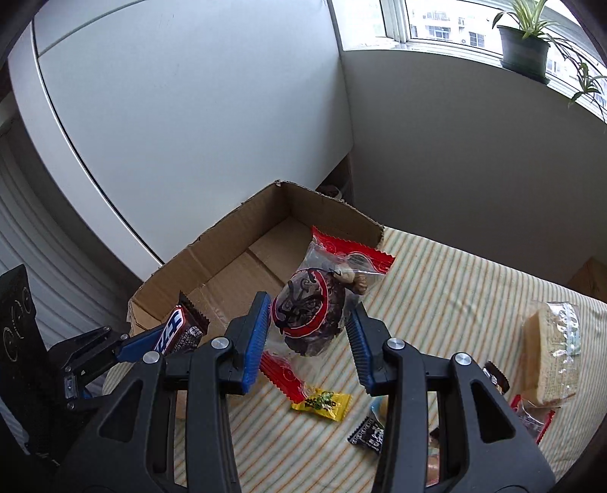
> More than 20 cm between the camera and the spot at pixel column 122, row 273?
Yes
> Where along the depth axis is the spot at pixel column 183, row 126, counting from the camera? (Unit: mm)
I'd say 260 mm.
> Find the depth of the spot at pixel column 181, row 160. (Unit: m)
It's 0.278 m away.
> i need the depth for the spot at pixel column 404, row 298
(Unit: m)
Roughly 0.220 m.
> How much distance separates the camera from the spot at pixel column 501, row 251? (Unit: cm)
The depth is 58.6 cm.
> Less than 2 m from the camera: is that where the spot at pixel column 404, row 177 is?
Yes
